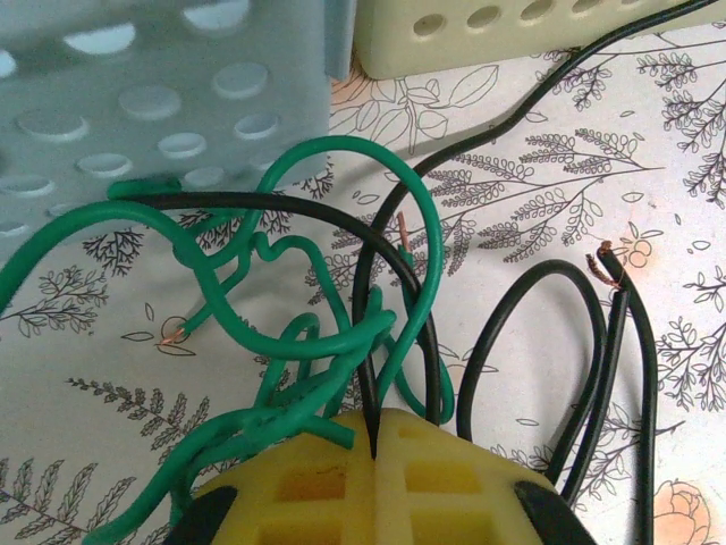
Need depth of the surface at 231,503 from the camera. 6.0 cm
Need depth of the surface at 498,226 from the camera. 12.4 cm
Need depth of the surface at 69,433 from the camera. 10.7 cm
